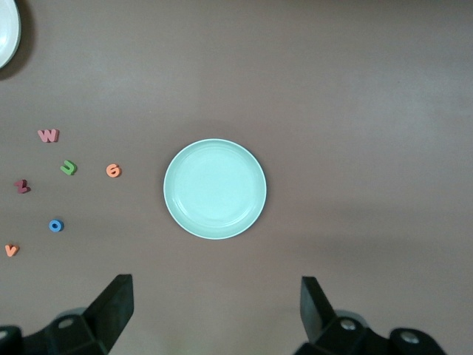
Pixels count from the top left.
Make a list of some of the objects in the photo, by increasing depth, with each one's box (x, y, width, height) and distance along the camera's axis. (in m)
- pink letter w: [38, 129, 21, 14]; 0.563 m
- orange letter: [106, 163, 15, 15]; 0.570 m
- turquoise plate: [163, 139, 104, 101]; 0.573 m
- blue letter o: [49, 220, 15, 12]; 0.595 m
- orange letter: [5, 244, 14, 13]; 0.600 m

